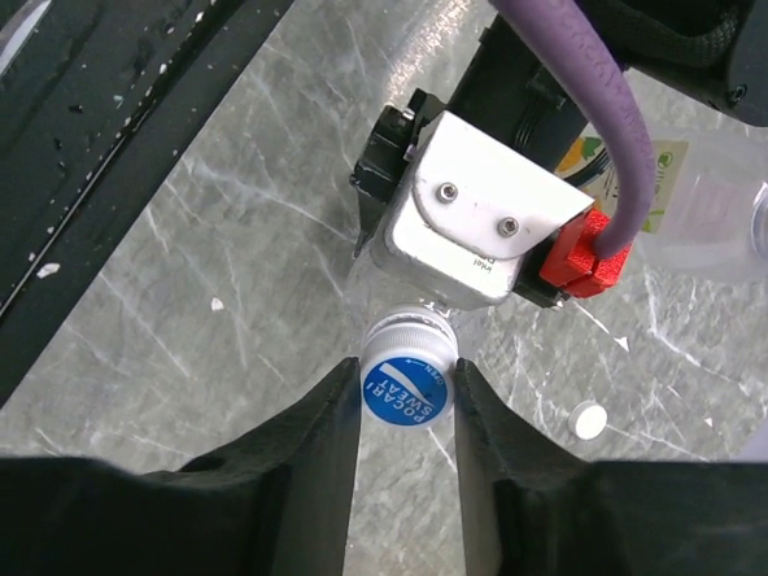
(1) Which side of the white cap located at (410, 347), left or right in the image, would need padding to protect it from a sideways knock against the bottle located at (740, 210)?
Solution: right
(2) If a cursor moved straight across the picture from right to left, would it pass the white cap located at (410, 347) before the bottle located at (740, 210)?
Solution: no
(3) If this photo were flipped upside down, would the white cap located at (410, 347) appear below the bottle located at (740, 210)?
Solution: no
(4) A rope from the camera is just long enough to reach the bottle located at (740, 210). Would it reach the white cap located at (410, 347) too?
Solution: yes
